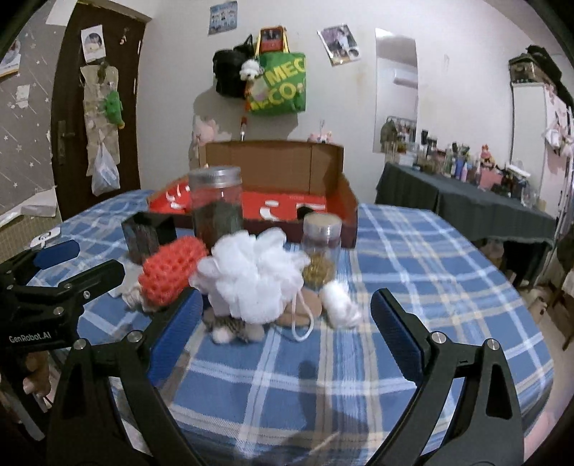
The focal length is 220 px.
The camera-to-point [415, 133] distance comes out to 1168 millimeters.
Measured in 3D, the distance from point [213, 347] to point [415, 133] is 1535 millimeters.
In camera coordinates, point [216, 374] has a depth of 139 millimeters.
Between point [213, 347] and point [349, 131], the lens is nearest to point [213, 347].
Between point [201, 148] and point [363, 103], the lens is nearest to point [201, 148].
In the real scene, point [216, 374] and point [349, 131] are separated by 1382 millimeters, point to point.
